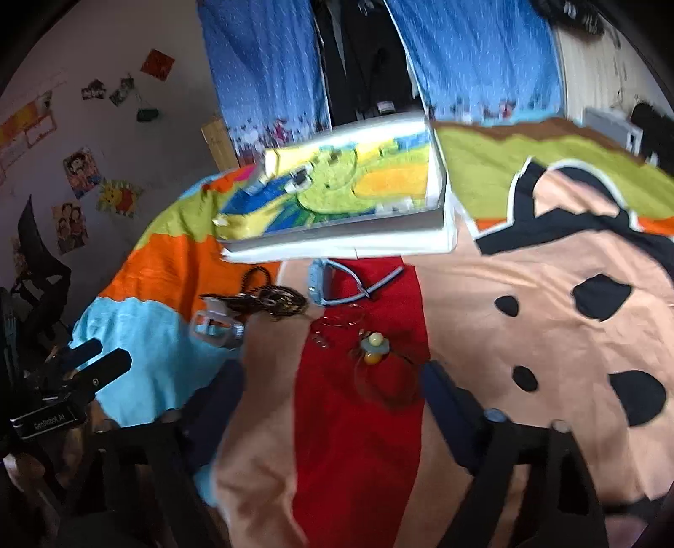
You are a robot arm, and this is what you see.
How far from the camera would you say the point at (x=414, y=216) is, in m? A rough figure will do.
The depth is 0.27 metres.

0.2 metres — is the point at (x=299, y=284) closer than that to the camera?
No

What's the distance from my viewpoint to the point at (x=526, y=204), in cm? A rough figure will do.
Somewhere near 27 centimetres.

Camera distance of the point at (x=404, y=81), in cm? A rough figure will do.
Approximately 85 centimetres.

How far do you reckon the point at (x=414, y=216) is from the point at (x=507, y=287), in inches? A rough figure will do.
5 inches

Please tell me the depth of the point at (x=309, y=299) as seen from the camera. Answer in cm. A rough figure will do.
It's 33 centimetres away.

